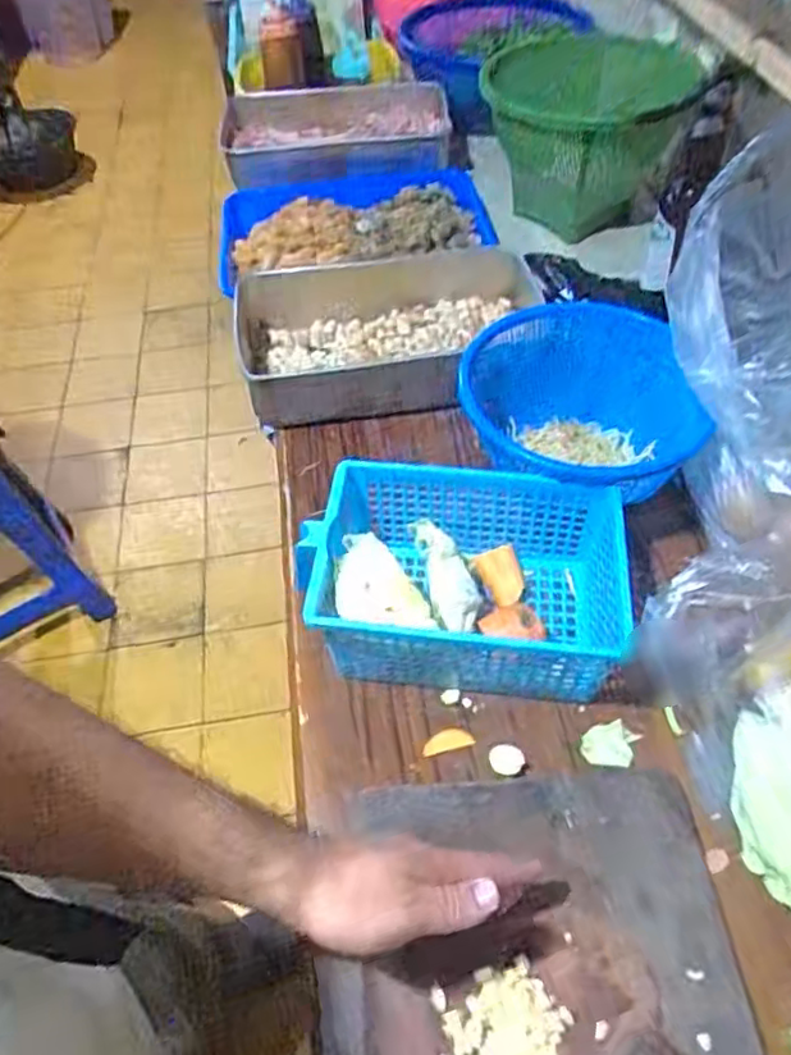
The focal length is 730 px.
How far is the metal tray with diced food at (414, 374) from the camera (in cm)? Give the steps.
Endpoints: (235, 337), (543, 300)
True size ≈ 35.8 cm
Size in the image = √((543 − 235)² + (337 − 300)²) = 310 px
Depth = focal length × true size / size in the image = 730 × 35.8 / 310 = 84.3 cm
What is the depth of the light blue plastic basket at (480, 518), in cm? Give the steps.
Endpoints: (295, 561), (632, 597)
True size ≈ 28.9 cm
Size in the image = √((632 − 295)² + (597 − 561)²) = 339 px
Depth = focal length × true size / size in the image = 730 × 28.9 / 339 = 62.2 cm
